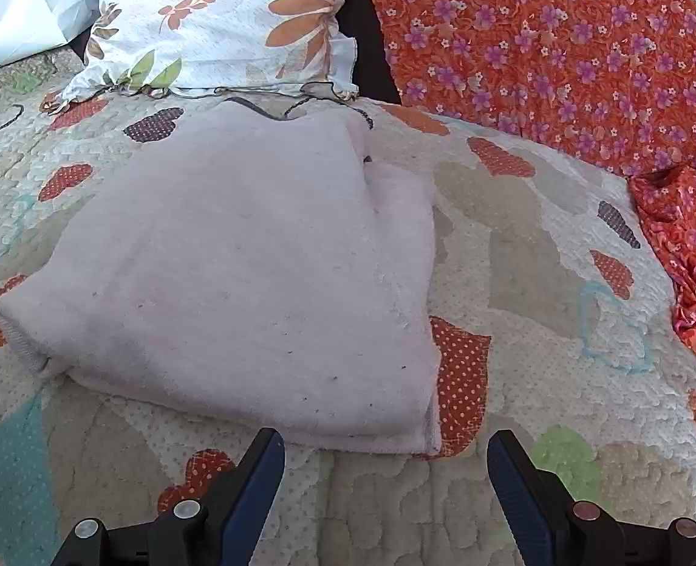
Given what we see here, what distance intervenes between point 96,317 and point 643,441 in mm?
322

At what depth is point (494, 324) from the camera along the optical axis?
0.230 meters

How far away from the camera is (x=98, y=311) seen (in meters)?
0.125

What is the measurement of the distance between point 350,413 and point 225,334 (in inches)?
2.23

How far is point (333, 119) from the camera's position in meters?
0.265

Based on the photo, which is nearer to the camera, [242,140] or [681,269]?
[242,140]

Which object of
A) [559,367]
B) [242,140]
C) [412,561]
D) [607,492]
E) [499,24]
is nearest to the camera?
[412,561]

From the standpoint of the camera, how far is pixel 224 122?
269mm

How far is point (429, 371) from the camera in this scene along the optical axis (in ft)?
0.448

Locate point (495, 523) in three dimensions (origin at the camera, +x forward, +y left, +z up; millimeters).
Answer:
(135, -66, -109)

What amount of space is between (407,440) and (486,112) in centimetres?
50.8

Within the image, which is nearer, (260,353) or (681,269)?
(260,353)

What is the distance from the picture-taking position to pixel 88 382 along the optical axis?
0.469 ft

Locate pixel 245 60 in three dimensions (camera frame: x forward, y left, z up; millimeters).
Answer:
(394, 131, 279)

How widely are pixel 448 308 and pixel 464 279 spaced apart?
3.4cm

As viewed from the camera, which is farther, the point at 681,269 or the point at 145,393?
the point at 681,269

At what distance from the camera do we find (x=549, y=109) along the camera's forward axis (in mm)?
455

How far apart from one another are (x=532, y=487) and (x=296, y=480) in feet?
0.335

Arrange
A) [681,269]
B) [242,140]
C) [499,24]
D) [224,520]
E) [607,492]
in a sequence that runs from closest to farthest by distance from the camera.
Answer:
[224,520] < [607,492] < [242,140] < [681,269] < [499,24]

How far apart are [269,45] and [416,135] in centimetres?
21.6

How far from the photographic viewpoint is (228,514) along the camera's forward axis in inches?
2.65

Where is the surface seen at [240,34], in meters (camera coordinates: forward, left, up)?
(0.371, 0.138, 0.308)

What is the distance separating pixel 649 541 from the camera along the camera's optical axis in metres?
0.047
